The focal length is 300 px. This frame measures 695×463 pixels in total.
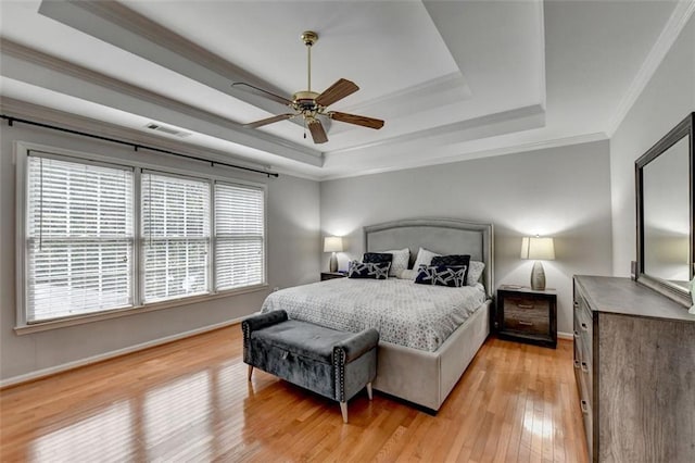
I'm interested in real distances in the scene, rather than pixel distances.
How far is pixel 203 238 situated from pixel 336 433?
3205 mm

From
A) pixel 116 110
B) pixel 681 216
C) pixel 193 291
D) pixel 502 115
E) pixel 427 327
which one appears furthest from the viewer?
pixel 193 291

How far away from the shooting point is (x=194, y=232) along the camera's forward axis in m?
4.16

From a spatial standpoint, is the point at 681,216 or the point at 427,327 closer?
the point at 681,216

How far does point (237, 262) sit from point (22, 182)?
2485 millimetres

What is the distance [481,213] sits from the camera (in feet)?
14.2

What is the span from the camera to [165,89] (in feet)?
9.29

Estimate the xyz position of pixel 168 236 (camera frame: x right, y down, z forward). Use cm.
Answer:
(-230, 6, 386)

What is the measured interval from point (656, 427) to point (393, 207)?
4.08 meters

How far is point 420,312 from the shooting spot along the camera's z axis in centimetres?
258

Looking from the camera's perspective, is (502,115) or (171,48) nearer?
(171,48)

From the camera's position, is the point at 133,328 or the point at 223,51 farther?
the point at 133,328

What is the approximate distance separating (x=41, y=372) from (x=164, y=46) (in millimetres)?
3245

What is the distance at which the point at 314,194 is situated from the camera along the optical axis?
607 centimetres

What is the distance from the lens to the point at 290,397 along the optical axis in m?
2.54

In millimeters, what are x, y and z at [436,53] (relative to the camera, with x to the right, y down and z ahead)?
(752, -1509, 2545)

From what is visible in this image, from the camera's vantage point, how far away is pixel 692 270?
1.44 m

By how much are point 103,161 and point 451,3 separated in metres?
3.68

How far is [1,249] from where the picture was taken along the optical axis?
2695 millimetres

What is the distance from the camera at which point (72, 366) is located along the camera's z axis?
10.1 ft

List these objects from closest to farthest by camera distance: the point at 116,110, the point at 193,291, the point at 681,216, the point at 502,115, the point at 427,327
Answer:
the point at 681,216, the point at 427,327, the point at 116,110, the point at 502,115, the point at 193,291

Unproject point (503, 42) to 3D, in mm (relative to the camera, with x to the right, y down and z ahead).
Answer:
(1130, -1367, 2172)

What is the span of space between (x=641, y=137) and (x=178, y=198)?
484cm
